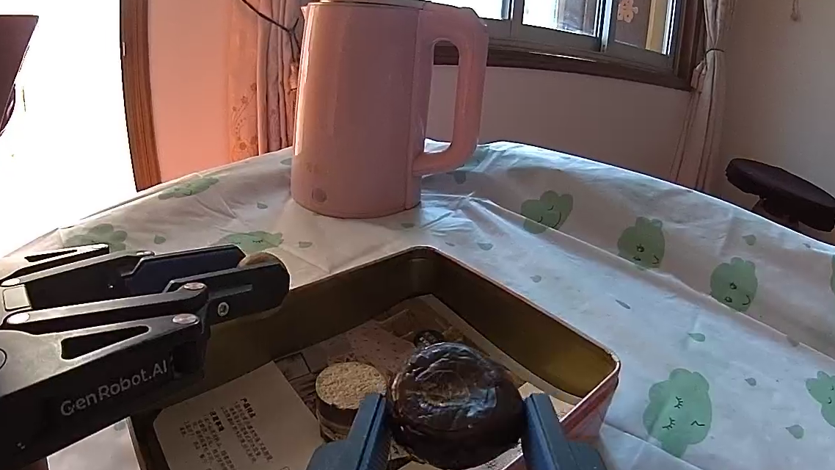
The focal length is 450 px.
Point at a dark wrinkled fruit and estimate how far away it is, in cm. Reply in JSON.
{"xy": [456, 407], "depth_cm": 10.9}
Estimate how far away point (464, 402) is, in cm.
11.0
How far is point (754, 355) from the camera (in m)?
0.28
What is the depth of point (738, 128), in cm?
195.6
